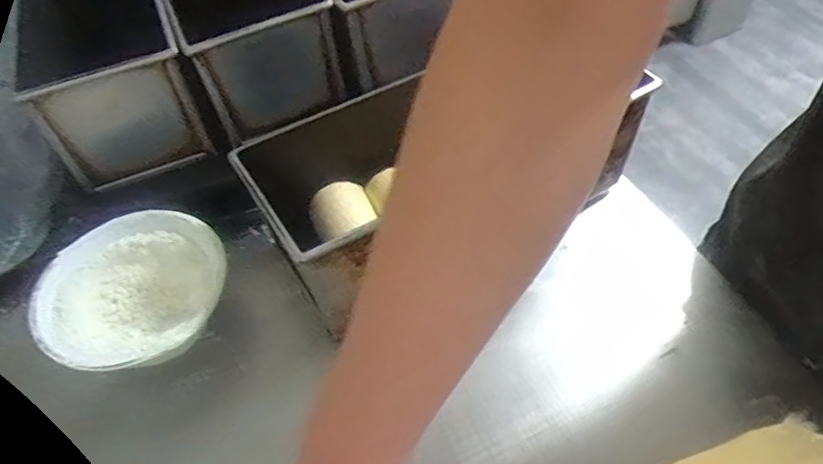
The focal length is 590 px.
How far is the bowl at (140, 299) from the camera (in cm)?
47.0
